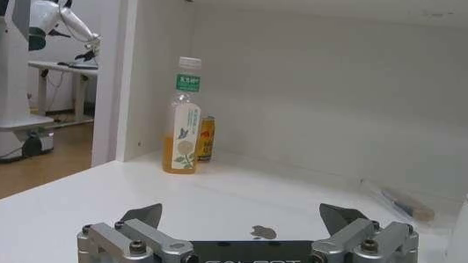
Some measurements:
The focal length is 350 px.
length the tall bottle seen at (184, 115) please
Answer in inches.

8.0 in.

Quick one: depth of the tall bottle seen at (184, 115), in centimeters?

59.1 cm.

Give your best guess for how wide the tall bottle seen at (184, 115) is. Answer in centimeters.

5.4 cm.

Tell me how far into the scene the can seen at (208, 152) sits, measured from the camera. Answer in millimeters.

701 mm.

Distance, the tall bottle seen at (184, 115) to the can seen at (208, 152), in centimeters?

13.5 cm.

